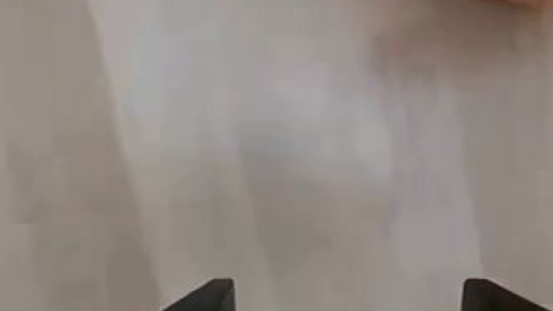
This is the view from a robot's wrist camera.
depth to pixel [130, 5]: 228 millimetres
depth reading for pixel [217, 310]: 88 millimetres
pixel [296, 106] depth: 231 millimetres
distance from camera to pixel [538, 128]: 237 millimetres
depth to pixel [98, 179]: 226 millimetres
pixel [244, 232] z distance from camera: 229 millimetres
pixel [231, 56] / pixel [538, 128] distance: 137 millimetres
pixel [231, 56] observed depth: 230 millimetres
